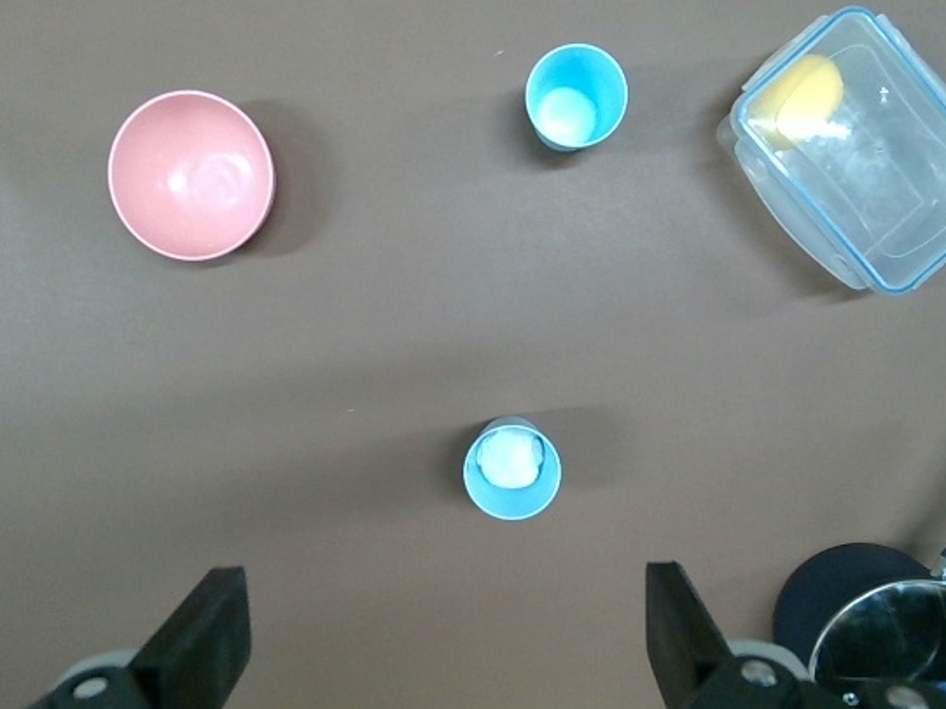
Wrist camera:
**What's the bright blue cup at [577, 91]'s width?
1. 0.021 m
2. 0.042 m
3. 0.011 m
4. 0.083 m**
4

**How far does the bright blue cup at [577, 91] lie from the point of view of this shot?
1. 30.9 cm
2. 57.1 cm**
2

